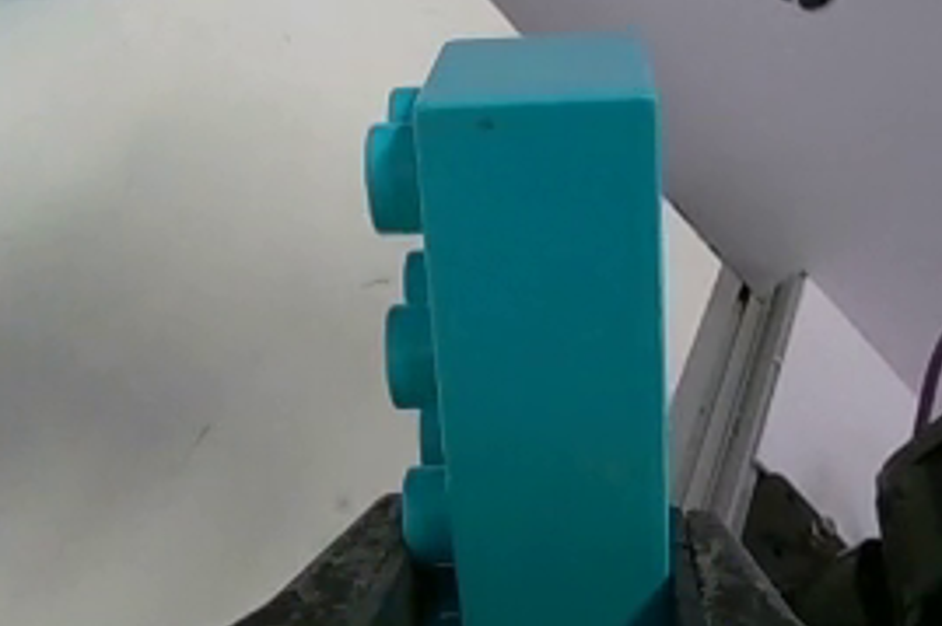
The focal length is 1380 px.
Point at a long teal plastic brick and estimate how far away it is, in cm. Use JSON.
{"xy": [523, 159], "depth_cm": 10.8}
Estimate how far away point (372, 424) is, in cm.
48.1
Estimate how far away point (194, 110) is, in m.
0.49
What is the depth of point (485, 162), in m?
0.11
